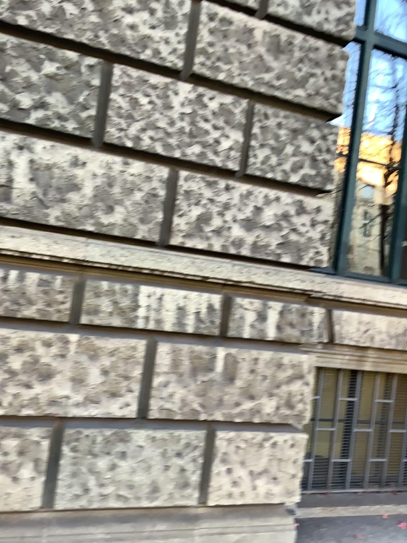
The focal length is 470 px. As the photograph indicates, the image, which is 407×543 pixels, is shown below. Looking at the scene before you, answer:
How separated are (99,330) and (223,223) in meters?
0.96

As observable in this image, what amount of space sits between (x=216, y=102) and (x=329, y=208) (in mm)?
1000

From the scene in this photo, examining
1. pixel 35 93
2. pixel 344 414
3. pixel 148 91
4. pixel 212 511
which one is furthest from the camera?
pixel 344 414

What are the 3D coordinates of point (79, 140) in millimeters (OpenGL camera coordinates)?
(-683, 725, -2573)

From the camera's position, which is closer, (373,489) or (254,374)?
(254,374)

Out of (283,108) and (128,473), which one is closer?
(128,473)

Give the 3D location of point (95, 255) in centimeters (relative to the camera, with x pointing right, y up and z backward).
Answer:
(-60, 9, -258)

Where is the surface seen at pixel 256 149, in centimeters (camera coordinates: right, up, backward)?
(33, 76, -291)

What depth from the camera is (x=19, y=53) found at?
96.8 inches

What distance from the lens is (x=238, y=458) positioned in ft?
9.54

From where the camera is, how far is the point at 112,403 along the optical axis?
2645 millimetres

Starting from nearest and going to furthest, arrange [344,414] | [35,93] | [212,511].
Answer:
1. [35,93]
2. [212,511]
3. [344,414]

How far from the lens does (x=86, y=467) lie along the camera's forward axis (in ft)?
8.59

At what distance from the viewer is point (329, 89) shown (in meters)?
3.09

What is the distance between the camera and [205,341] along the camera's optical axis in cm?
284

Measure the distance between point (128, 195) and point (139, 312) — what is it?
0.67 m

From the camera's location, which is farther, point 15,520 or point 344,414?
point 344,414

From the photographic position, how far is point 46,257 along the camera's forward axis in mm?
2506

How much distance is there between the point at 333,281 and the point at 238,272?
0.71 m

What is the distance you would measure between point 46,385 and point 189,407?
84cm

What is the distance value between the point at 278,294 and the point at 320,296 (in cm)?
35

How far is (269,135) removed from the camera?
9.64ft

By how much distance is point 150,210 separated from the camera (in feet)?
8.88
